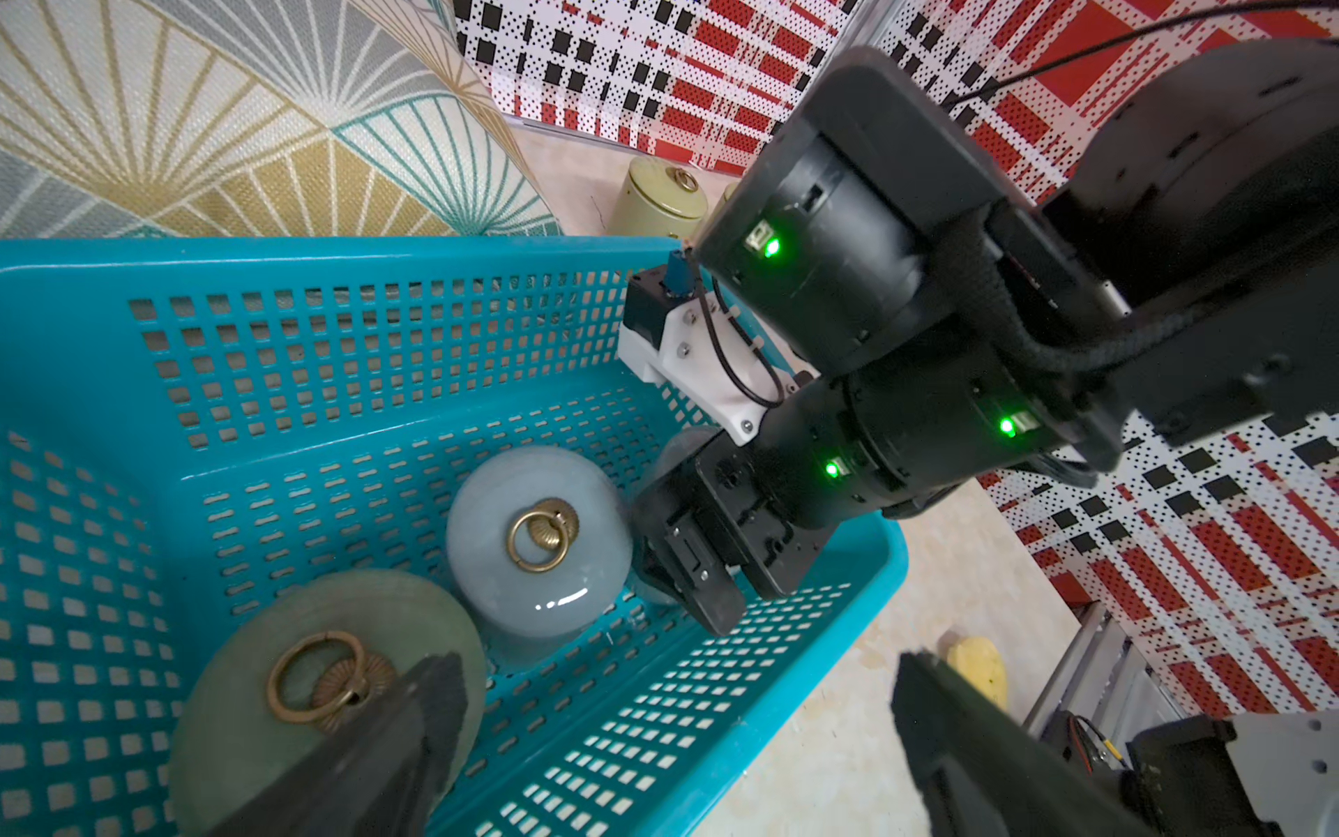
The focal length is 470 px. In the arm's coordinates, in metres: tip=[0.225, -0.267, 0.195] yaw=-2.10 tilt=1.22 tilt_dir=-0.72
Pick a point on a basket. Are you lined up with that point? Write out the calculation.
Basket: pixel (258, 402)
Spot straight below the gripper: (496, 772)
Gap right in the image ≈ -0.150 m
Gap up in the image ≈ 0.128 m
Image right, in the arm's axes = (cos(yaw), sin(yaw)) = (cos(-2.10), sin(-2.10)) = (-0.505, -0.863)
Image up, in the arm's axes = (-sin(yaw), cos(yaw)) = (0.863, -0.505)
Move = gap right * image right + gap up * image up = -0.150 * (-0.505, -0.863) + 0.128 * (0.863, -0.505) = (0.186, 0.065) m
Goal = tip + move = (0.225, -0.267) + (0.186, 0.065) = (0.411, -0.202) m
Length of the move = sqrt(0.186^2 + 0.065^2) = 0.197 m
Lined up (within 0.02 m)? 0.197 >= 0.02, so no
